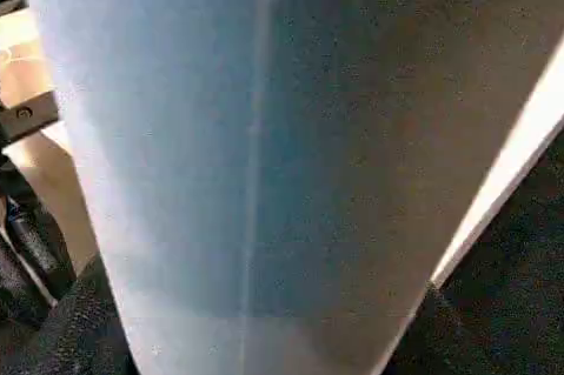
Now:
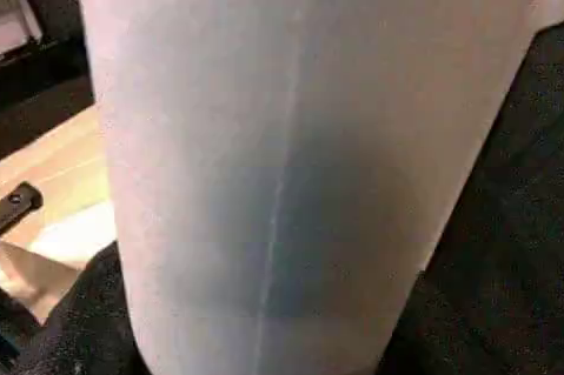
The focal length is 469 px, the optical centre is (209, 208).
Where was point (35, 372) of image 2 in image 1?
on the gripper
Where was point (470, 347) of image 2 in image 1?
on the gripper
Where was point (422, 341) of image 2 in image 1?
on the gripper
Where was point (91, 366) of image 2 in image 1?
on the gripper
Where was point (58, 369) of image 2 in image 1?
on the gripper
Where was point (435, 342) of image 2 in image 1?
on the gripper
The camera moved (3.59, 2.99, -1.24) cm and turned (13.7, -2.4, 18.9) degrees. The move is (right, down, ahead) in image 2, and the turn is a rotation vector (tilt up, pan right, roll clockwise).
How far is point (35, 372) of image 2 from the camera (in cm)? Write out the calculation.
Same point in image 1: it moves with the camera, so can't triangulate
Depth by eye ≈ 6.4 cm
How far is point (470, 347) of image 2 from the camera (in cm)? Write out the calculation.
Same point in image 1: it moves with the camera, so can't triangulate
Depth by eye ≈ 7.1 cm
